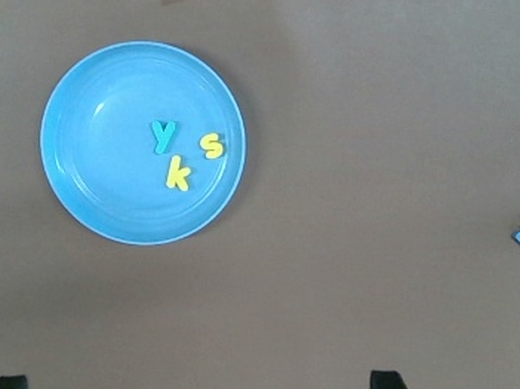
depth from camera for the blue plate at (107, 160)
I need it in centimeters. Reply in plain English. Along the camera's viewing axis, the blue plate at (107, 160) is 57.4 cm out.
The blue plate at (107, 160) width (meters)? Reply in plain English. The blue plate at (107, 160) measures 0.196 m across.
